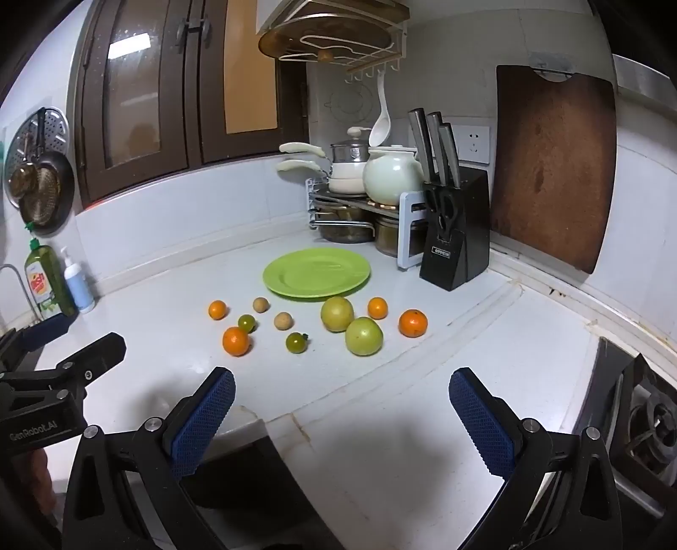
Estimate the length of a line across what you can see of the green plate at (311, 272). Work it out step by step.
Physical size ≈ 21.6 cm
Edge pixels: (263, 280), (369, 265)
Apparent size = √((369 − 263)² + (280 − 265)²) = 107 px
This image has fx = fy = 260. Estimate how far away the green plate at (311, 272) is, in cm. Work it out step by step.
Distance from the camera = focal length × physical size / apparent size = 260 × 21.6 / 107 = 52.5 cm
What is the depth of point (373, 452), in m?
0.220
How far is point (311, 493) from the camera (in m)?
0.184
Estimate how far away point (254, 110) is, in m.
0.638
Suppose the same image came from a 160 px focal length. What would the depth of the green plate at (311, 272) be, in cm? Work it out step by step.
Distance from the camera = focal length × physical size / apparent size = 160 × 21.6 / 107 = 32.3 cm
